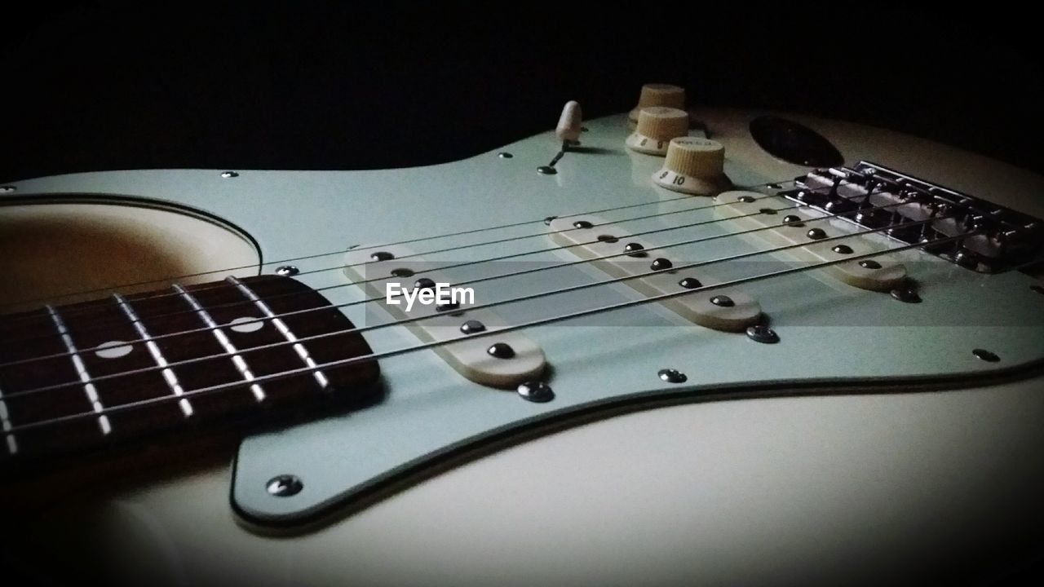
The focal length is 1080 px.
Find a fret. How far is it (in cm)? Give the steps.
Location: (81, 371)
Edge pixels: (51, 306), (110, 433)
Size in pixels = √((110 − 51)² + (433 − 306)²) = 140 px
True size ≈ 4.1 cm
Distance = focal length × true size ÷ size in pixels = 1080 × 4.1 ÷ 140 = 31.6 cm
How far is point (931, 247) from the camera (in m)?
0.479
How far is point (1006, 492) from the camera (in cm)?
33.6
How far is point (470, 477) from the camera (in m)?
0.319
